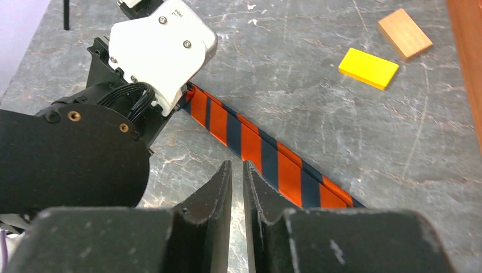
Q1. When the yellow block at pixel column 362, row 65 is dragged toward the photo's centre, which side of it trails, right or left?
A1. right

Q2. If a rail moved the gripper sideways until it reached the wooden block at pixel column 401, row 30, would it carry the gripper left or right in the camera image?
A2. right

